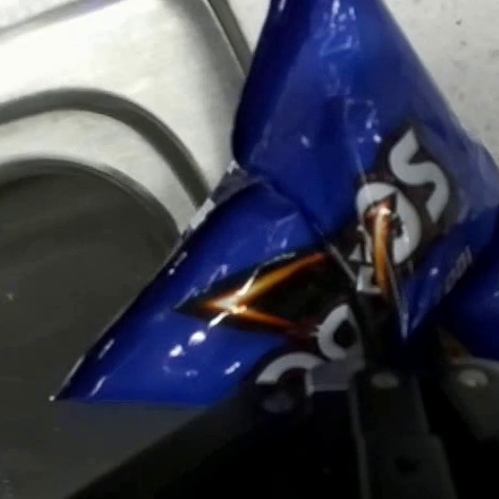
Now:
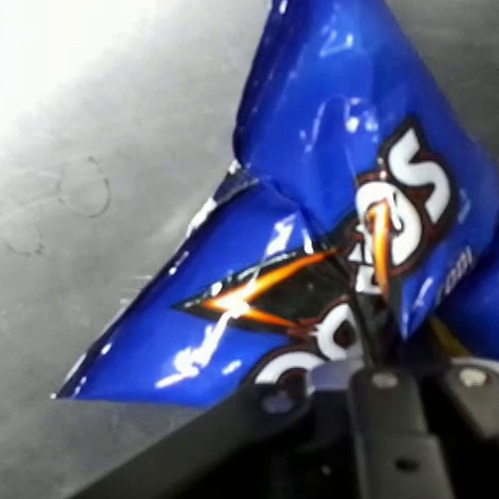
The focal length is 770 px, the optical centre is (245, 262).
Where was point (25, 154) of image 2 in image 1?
out of view
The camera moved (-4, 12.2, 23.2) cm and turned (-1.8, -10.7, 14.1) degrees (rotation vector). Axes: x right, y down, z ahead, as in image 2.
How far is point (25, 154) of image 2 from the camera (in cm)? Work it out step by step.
In image 1: out of view, so can't triangulate
Depth by eye ~ 21.7 cm
